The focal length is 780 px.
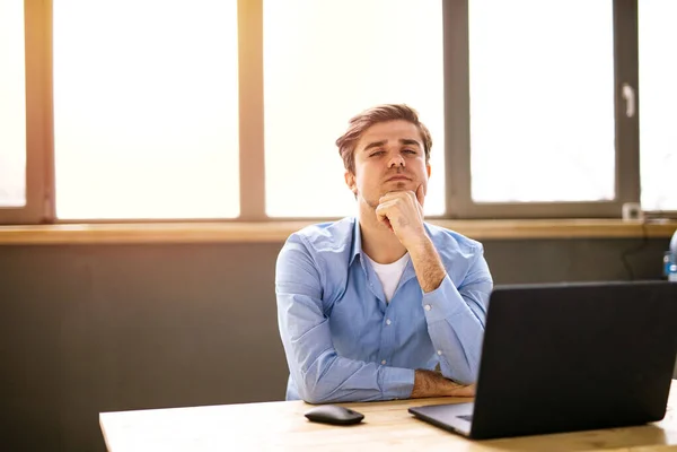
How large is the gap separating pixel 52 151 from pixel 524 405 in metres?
2.14

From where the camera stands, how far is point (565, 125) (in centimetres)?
337

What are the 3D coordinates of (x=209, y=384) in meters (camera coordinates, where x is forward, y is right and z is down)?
(2.82, -0.47, 0.57)

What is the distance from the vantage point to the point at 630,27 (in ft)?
11.1

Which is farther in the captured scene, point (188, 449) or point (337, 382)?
point (337, 382)

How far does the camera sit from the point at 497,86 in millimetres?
3299

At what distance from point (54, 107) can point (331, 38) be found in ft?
3.49

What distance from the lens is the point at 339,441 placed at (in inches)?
48.4

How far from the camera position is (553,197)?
3.35 m

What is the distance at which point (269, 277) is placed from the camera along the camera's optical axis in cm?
288

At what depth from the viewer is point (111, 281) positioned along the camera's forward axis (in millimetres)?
2736

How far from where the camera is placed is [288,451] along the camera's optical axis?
118cm

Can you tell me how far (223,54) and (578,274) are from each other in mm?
1670

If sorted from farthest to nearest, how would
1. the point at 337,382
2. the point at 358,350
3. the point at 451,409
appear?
1. the point at 358,350
2. the point at 337,382
3. the point at 451,409

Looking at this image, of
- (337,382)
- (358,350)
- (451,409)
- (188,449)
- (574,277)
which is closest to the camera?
(188,449)

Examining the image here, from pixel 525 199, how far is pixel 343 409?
2.13 meters

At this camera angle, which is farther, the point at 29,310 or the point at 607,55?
the point at 607,55

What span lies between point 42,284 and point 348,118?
1280 mm

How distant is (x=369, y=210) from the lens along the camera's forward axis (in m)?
2.13

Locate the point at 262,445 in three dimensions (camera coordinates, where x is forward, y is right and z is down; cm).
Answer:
(121, -12, 34)

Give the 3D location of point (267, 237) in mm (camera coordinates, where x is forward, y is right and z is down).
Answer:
(2809, -253, 42)

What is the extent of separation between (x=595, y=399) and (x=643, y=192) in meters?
2.40

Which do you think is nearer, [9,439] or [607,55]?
[9,439]
